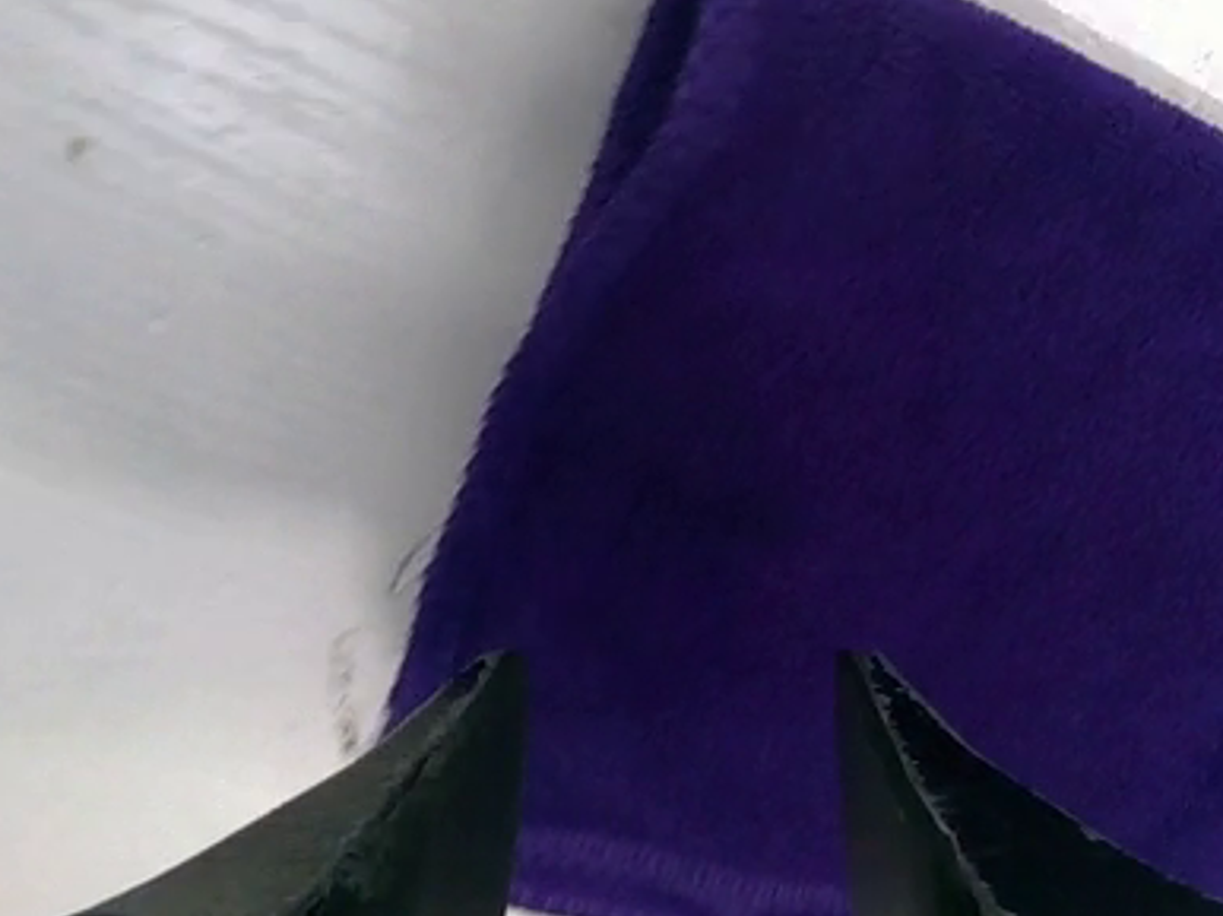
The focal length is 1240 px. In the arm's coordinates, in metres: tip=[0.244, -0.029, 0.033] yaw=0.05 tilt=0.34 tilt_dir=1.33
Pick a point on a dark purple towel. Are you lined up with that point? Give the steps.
Dark purple towel: at (939, 356)
Spot straight below the gripper: (671, 542)
Gap right in the picture ≈ 0.035 m
Gap up in the picture ≈ 0.028 m
Picture right, in the arm's axes = (cos(yaw), sin(yaw)) = (cos(0.05), sin(0.05)) = (0.999, 0.050)
Picture up, in the arm's axes = (-sin(yaw), cos(yaw)) = (-0.050, 0.999)
Move = gap right × picture right + gap up × picture up = 0.035 × (0.999, 0.050) + 0.028 × (-0.050, 0.999) = (0.034, 0.030) m
New position = tip + move = (0.244, -0.029) + (0.034, 0.030) = (0.278, 0.001) m
Length of the move = √(0.034² + 0.030²) = 0.045 m
Lined up (within 0.02 m)? 0.045 ≥ 0.02, so no
